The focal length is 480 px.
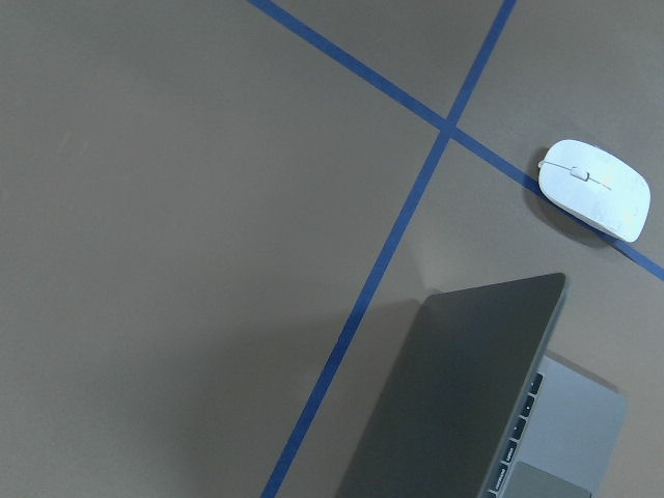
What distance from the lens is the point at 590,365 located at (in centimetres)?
40.7

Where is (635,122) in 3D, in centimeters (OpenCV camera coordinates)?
(26.9, -11.3, 42.4)

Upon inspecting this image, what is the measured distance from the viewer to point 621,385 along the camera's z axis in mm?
414

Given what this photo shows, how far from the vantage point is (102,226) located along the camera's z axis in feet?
0.993

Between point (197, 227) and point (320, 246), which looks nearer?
point (197, 227)

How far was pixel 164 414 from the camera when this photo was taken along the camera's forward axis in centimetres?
31.2

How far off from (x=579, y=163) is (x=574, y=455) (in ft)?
0.780

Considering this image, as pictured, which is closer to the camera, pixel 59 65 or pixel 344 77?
pixel 59 65

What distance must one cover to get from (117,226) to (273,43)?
163mm

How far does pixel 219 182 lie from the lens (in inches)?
12.75

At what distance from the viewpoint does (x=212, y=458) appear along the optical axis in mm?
320

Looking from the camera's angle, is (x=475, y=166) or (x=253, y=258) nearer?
(x=253, y=258)

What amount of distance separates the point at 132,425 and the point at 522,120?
367 mm

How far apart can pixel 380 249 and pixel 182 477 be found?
0.205 meters

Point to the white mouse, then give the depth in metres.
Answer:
(595,188), 0.382 metres

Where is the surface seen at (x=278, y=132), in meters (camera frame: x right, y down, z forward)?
(-0.037, -0.083, 0.335)

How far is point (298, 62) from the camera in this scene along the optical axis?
0.340 metres

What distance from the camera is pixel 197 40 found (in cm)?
32.0
